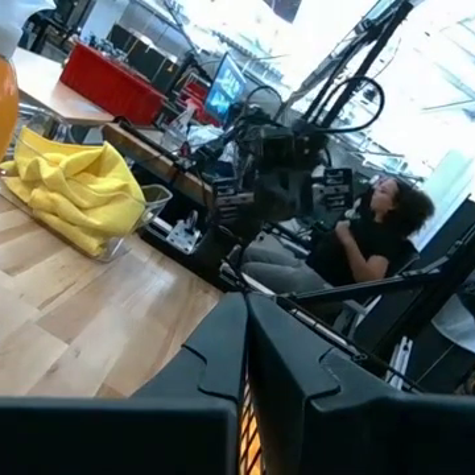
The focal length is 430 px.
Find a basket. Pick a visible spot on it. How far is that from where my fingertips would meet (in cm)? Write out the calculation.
Where the fingertips would meet: pixel (250, 315), depth ≈ 11.0 cm
Basket: pixel (99, 79), depth ≈ 217.8 cm
Ahead = object depth − fingertip depth = 217.8 − 11.0 = 206.8 cm
Right of the fingertips ≈ -57.8 cm
Down from the fingertips ≈ -84.5 cm
Distance = √(ahead² + right² + down²) = √(206.8² + (-57.8)² + (-84.5)²) = 230.8 cm
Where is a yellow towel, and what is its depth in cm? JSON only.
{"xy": [73, 182], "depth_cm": 60.4}
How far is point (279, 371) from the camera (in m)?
0.075
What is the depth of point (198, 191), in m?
1.868
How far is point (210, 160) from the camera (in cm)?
207.5
